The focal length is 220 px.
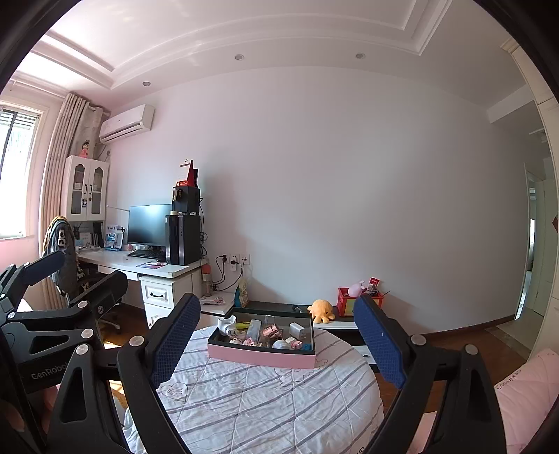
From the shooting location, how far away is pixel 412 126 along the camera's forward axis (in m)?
1.478

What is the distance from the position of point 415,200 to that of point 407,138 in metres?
0.574

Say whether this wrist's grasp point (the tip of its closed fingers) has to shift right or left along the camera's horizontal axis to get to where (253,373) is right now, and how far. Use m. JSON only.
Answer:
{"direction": "left", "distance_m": 0.053}

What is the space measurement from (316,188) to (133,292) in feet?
7.115

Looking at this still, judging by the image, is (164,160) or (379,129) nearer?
(379,129)

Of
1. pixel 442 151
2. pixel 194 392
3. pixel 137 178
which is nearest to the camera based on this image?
pixel 194 392

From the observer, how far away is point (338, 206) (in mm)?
1617

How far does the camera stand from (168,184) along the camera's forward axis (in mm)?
1795

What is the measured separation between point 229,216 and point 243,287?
583 millimetres

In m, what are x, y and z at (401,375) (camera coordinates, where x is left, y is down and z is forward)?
(-0.049, 0.053, 0.061)

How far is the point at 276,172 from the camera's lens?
5.460 feet

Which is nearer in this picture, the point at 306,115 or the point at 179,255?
the point at 179,255

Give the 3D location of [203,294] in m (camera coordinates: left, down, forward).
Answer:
(0.580, 0.447, 1.645)

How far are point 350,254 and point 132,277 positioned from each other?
1.657 meters

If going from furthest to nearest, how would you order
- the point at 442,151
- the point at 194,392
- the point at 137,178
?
the point at 137,178
the point at 442,151
the point at 194,392

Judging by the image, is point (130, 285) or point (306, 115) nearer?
point (306, 115)

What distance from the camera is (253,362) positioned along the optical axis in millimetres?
485

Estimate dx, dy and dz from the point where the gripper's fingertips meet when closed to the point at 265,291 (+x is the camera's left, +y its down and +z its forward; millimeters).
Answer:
(83, 386, 1594)

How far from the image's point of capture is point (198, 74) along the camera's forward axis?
64.05 inches

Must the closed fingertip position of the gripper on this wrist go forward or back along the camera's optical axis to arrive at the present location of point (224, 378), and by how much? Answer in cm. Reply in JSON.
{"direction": "forward", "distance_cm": 28.8}

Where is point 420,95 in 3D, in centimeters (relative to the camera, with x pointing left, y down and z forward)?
(-145.3, -144.9, 142.2)

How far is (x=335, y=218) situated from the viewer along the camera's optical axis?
5.329ft

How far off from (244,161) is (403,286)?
170.3cm

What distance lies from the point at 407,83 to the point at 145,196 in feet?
9.481

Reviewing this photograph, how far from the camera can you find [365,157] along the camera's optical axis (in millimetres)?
1566

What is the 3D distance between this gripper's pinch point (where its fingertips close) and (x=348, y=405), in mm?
388

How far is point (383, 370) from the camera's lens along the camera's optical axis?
7.5 centimetres
